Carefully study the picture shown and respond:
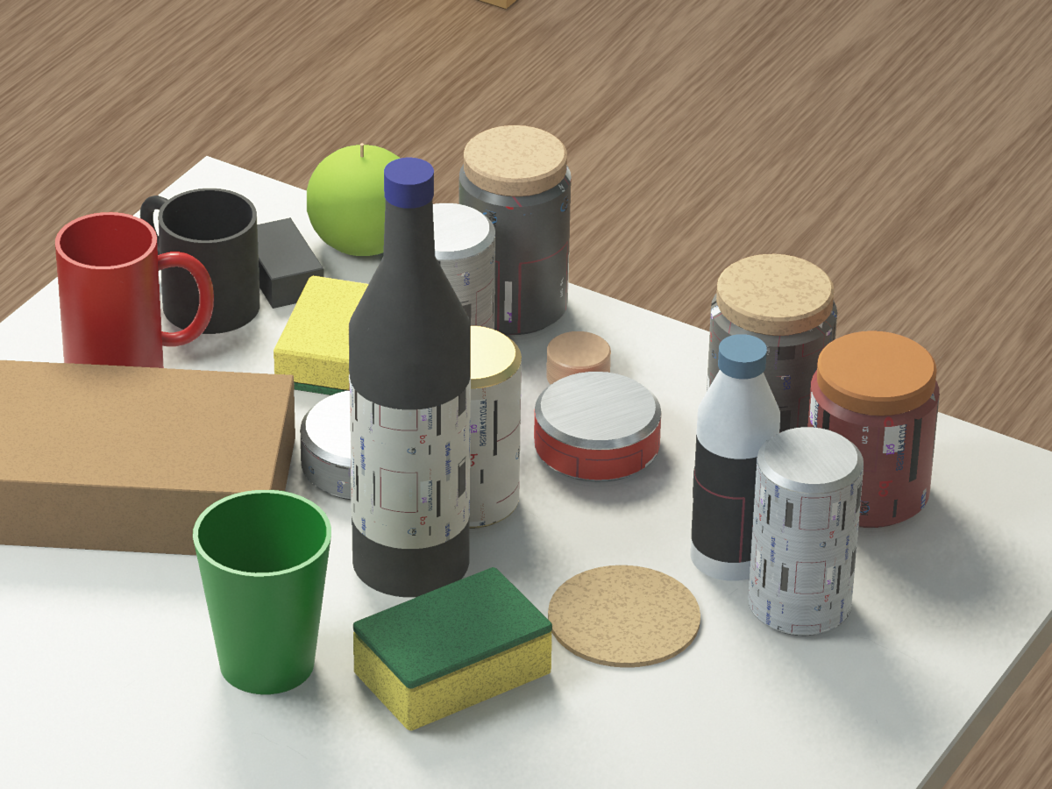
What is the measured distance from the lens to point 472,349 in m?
2.427

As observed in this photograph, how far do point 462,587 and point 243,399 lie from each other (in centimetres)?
23.1

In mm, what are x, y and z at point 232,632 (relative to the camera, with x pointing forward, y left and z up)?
(2307, 179, -146)

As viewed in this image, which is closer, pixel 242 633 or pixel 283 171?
pixel 242 633

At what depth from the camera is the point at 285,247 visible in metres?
2.687

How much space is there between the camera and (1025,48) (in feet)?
13.852

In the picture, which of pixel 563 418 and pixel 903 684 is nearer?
pixel 903 684

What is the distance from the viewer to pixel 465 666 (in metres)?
2.308

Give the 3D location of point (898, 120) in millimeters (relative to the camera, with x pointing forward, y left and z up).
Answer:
(4098, -404, 298)

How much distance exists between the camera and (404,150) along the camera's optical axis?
403.6 cm

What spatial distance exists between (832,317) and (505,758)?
1.354 ft

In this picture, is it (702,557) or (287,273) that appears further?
(287,273)

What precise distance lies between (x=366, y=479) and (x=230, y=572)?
0.461ft

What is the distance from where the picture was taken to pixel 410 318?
2299 mm

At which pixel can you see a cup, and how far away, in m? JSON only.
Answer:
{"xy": [264, 586], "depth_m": 2.272}

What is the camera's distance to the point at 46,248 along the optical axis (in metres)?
3.877

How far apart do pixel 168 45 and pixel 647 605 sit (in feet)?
6.330

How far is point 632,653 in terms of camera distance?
236.9 centimetres
